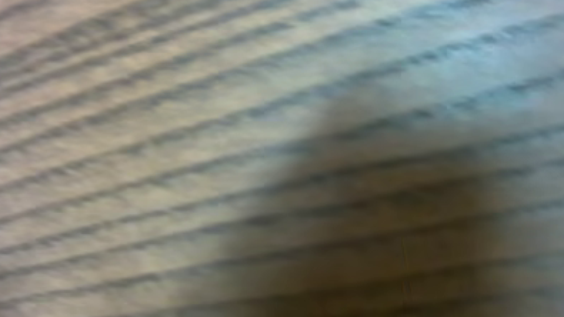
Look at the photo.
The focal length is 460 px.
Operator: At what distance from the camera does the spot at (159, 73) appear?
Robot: I'd say 10.7 cm.
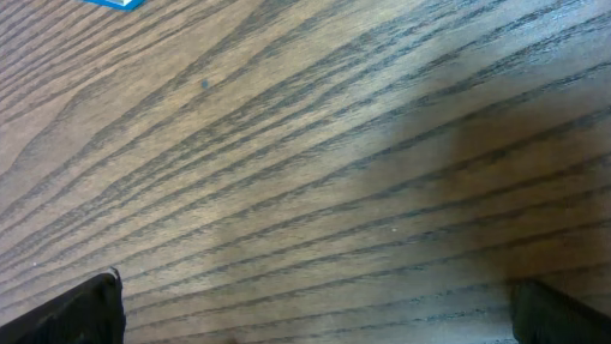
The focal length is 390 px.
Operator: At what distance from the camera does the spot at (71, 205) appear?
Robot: I'd say 17.5 cm.
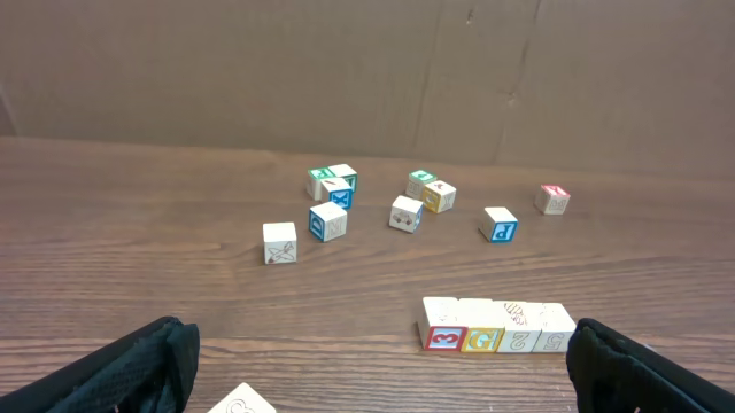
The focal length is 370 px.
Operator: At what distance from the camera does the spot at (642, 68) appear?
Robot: I'd say 58.6 cm.
